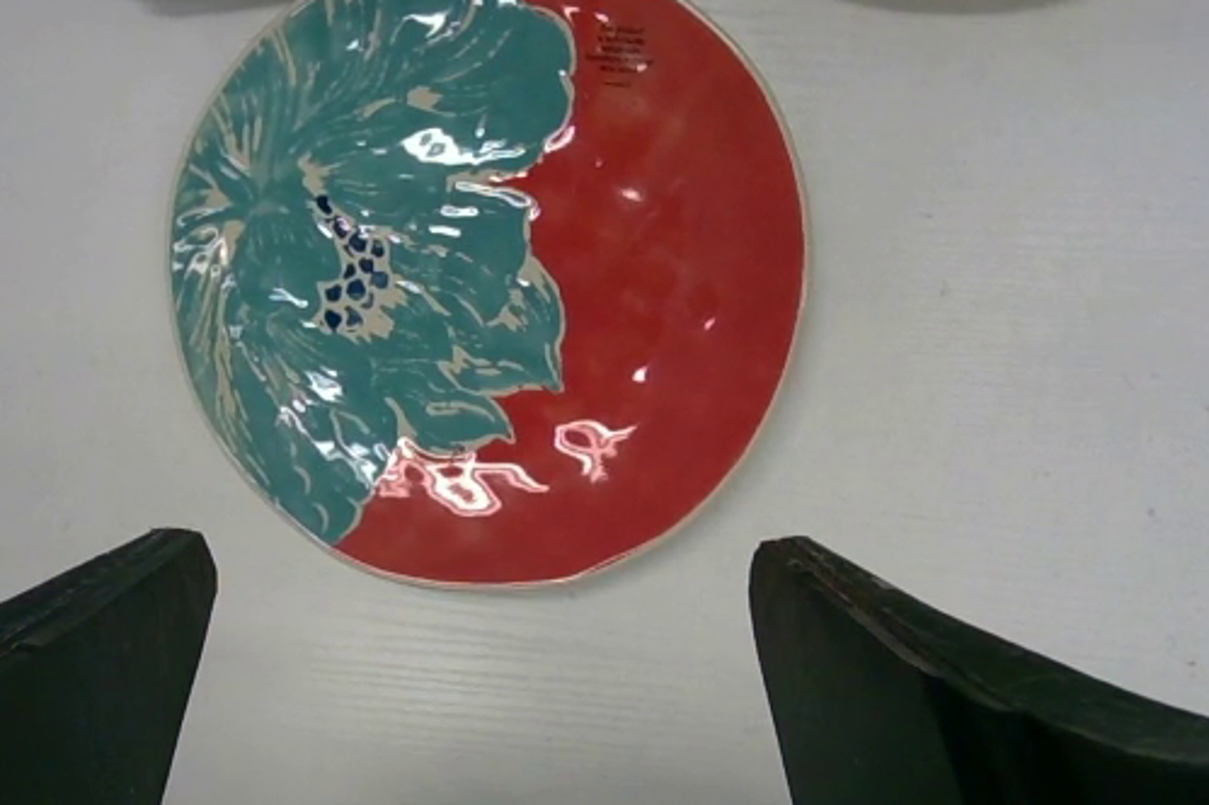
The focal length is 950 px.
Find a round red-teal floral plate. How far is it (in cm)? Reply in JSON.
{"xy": [490, 221], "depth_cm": 32.3}
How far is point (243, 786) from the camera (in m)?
0.366
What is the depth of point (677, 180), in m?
0.309
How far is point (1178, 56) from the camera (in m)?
0.302
